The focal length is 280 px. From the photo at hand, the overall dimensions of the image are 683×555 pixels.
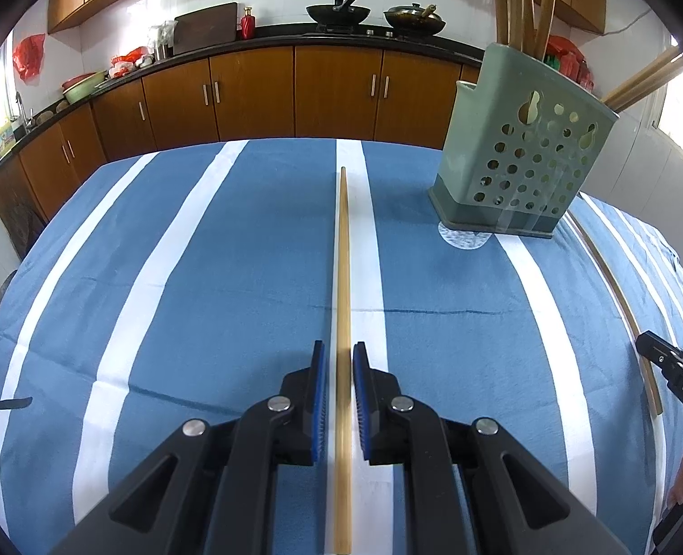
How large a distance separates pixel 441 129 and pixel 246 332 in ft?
4.651

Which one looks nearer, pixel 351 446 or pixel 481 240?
pixel 351 446

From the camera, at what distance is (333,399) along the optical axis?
0.116m

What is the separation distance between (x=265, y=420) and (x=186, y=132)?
58.42 inches

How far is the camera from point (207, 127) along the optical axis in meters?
1.095

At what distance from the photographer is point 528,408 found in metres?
0.111

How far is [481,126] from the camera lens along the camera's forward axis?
13.9cm

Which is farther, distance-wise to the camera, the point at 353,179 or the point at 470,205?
the point at 353,179

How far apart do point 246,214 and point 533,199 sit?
22.9 cm

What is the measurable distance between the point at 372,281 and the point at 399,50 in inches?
49.07

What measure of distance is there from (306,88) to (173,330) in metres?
1.244

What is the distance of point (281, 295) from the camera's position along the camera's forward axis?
0.151 metres

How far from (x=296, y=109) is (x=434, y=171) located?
110.4 centimetres

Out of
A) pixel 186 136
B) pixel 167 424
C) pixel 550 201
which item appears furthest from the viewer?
pixel 186 136

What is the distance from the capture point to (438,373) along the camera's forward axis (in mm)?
126

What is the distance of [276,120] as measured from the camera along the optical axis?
1126 millimetres

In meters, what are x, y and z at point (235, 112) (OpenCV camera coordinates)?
(-0.494, -0.776, 1.063)

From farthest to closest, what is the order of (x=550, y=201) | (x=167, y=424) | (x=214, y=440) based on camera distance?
(x=550, y=201), (x=167, y=424), (x=214, y=440)

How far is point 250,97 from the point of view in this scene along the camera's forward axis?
3.327 feet

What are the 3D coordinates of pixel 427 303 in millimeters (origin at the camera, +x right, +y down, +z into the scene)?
(49, 15, 153)

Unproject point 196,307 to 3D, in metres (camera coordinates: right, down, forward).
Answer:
(-0.082, 0.017, 0.141)

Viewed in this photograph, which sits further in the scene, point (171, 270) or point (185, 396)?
point (171, 270)

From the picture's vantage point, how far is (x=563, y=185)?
0.543 feet
